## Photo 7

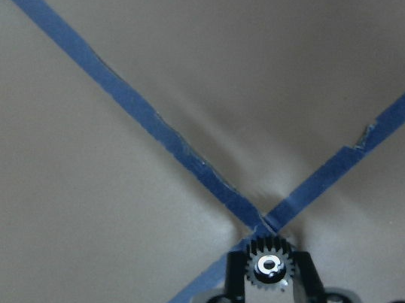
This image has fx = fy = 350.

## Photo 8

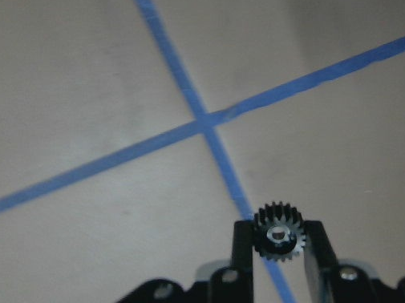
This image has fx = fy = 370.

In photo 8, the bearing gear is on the right.
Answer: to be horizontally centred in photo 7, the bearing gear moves left.
